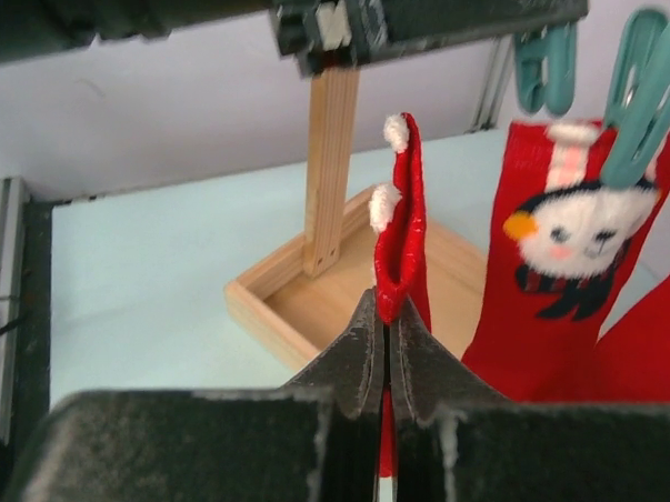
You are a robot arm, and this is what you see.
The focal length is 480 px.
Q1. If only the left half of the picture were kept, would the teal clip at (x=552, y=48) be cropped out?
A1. yes

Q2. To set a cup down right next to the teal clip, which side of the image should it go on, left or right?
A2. right

